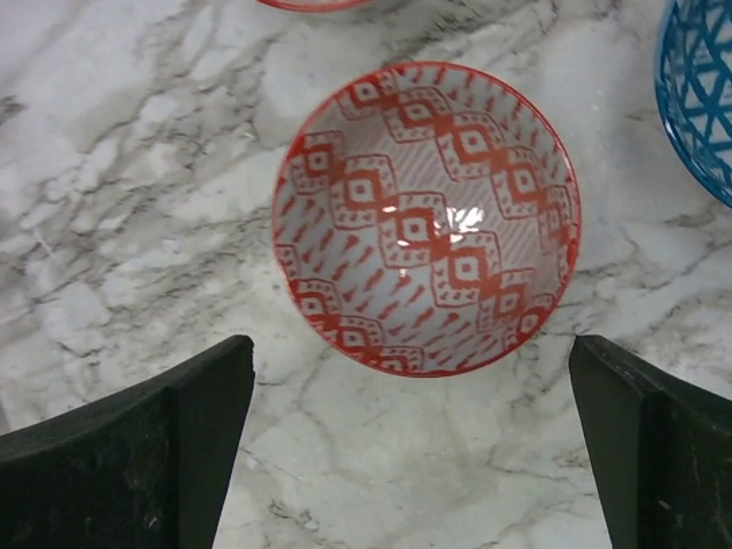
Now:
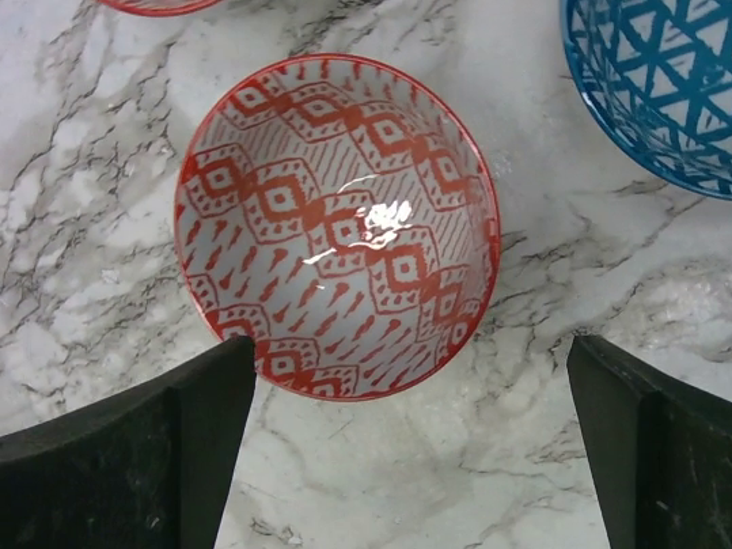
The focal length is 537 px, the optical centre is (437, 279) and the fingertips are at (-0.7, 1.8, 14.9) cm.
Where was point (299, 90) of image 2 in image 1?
[408, 92]
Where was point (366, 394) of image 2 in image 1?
[433, 372]
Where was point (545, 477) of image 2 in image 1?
[568, 481]
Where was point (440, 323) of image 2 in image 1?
[502, 317]
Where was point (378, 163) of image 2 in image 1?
[455, 170]
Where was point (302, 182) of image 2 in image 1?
[382, 178]
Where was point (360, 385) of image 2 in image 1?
[427, 363]
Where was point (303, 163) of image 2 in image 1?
[387, 161]
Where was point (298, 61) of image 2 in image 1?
[418, 65]
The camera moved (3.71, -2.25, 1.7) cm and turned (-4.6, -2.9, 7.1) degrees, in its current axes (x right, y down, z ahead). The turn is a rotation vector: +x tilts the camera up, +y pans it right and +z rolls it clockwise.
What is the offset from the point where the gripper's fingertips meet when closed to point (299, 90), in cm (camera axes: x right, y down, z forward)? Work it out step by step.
Match in image 1: (408, 92)
Lens distortion: small
Corrected for the turn = (408, 92) rotated by (4.6, 2.9, -7.1) degrees = (408, 46)
Disparity in x = 408 - 299 = 109 px
Pixels from centre = 408 - 437 = -29 px
Depth = (focal length * move right - pixels from centre * move ahead) / disparity = (537 * 3.71 - (-29) * 1.7) / 109 = (1992.27 - (-49.3)) / 109 = 2041.57 / 109 = 18.7 cm
Right of the camera = (x - centre x) * depth / focal length = (299 - 437) * 18.7 / 537 = -4.8 cm
Down from the camera = (y - centre y) * depth / focal length = (90 - 279) * 18.7 / 537 = -6.6 cm
Offset = (right, down, depth) - fingertips = (-4.8, -6.6, 18.7) - (-0.7, 1.8, 14.9) = (-4.1, -8.4, 3.8) cm
Between the fingers? no
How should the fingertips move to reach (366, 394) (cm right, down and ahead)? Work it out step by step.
Match in image 1: (433, 372)
Lens distortion: small
Corrected for the turn = (433, 372) rotated by (4.6, 2.9, -7.1) degrees = (469, 326)
Disparity in x = 469 - 366 = 103 px
Pixels from centre = 469 - 437 = 32 px
Depth = (focal length * move right - pixels from centre * move ahead) / disparity = (537 * 3.71 - 32 * 1.7) / 103 = (1992.27 - 54.4) / 103 = 1937.87 / 103 = 18.8 cm
Right of the camera = (x - centre x) * depth / focal length = (366 - 437) * 18.8 / 537 = -2.5 cm
Down from the camera = (y - centre y) * depth / focal length = (394 - 279) * 18.8 / 537 = 4.0 cm
Offset = (right, down, depth) - fingertips = (-2.5, 4.0, 18.8) - (-0.7, 1.8, 14.9) = (-1.8, 2.2, 3.9) cm
Between the fingers? no
